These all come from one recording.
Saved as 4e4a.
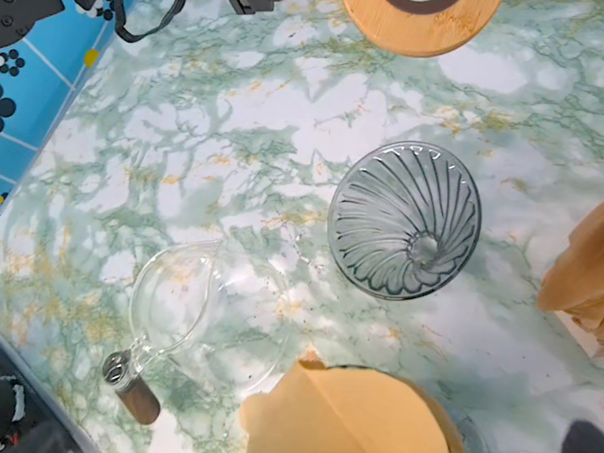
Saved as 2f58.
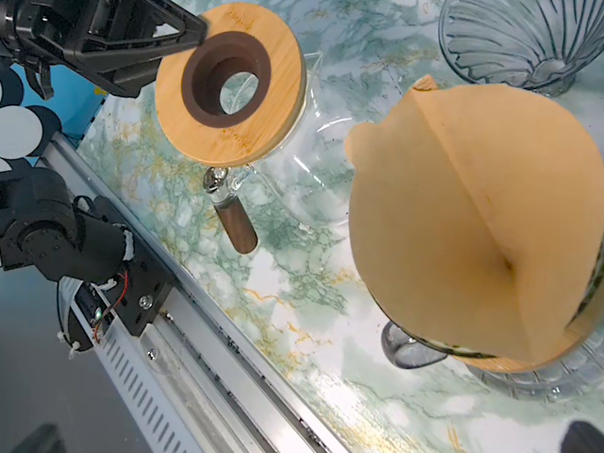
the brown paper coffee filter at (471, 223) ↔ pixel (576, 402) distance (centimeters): 14
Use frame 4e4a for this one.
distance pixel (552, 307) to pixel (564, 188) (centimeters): 10
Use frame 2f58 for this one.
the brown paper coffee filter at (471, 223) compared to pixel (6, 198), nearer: brown paper coffee filter at (471, 223)
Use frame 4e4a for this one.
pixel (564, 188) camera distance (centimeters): 39
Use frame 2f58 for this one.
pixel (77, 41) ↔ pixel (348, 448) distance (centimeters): 32
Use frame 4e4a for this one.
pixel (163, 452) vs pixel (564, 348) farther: pixel (163, 452)
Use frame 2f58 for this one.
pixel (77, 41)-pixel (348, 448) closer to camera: pixel (77, 41)
